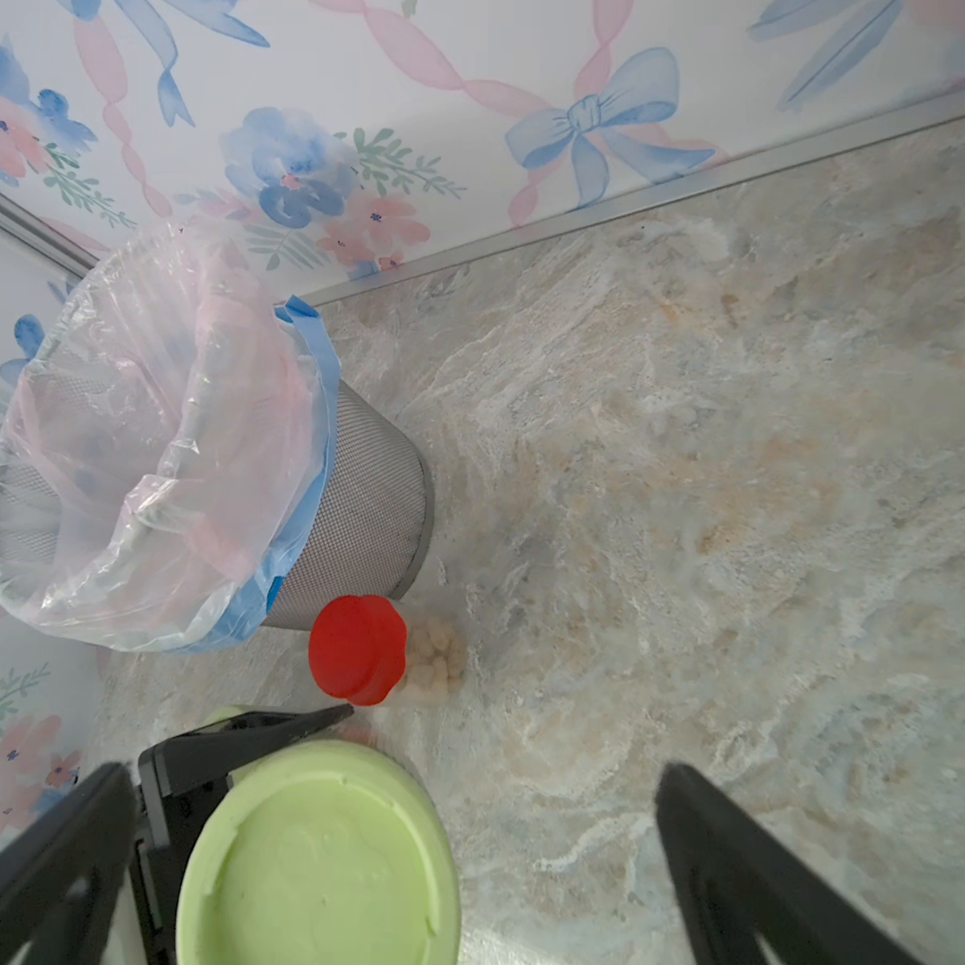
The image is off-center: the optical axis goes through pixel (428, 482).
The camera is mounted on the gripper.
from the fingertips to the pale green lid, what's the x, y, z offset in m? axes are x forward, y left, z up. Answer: (0.056, 0.023, -0.053)
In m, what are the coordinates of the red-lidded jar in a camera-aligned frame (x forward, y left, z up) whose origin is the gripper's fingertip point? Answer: (0.270, 0.012, -0.057)
